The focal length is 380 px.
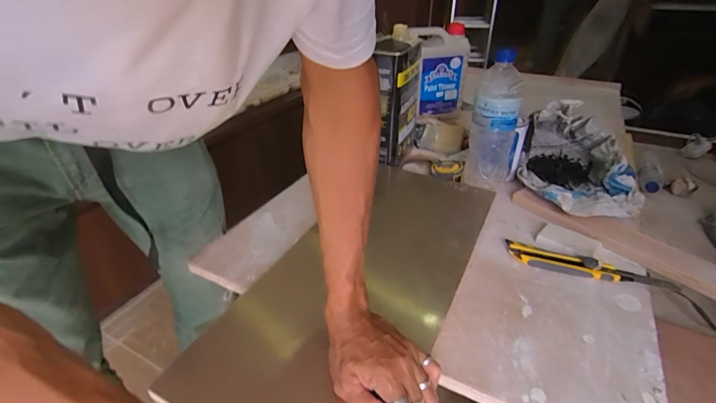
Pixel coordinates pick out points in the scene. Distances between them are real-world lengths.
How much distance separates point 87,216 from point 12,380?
100.1 cm

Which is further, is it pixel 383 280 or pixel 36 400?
pixel 383 280

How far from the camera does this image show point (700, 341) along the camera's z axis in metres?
0.61

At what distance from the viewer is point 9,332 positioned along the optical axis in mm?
252

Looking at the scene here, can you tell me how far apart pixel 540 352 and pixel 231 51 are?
0.45 meters

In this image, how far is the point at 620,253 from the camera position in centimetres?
59.0

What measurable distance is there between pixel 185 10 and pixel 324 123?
0.527 feet

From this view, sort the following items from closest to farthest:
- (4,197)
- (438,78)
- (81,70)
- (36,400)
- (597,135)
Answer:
(81,70), (36,400), (4,197), (597,135), (438,78)

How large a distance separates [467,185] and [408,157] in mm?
205

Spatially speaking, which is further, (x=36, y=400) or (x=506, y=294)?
(x=506, y=294)

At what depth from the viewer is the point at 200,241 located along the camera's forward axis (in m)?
0.59

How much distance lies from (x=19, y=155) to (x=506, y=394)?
0.57 metres

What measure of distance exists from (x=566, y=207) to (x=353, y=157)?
43.0 centimetres

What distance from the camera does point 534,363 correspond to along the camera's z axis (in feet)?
1.41

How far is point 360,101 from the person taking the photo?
1.106ft

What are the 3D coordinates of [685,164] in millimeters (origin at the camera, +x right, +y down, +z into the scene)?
(1165, -130, 1351)

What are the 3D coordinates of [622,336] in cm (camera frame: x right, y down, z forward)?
(32.3, 16.5, 46.3)

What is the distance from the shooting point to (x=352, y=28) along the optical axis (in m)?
0.29

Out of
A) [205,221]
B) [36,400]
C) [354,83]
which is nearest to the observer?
[36,400]

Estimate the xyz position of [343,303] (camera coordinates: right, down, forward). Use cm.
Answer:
(-1.6, 10.6, 39.7)

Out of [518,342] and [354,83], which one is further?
[518,342]

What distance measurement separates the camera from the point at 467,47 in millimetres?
984

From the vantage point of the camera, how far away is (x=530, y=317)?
487mm
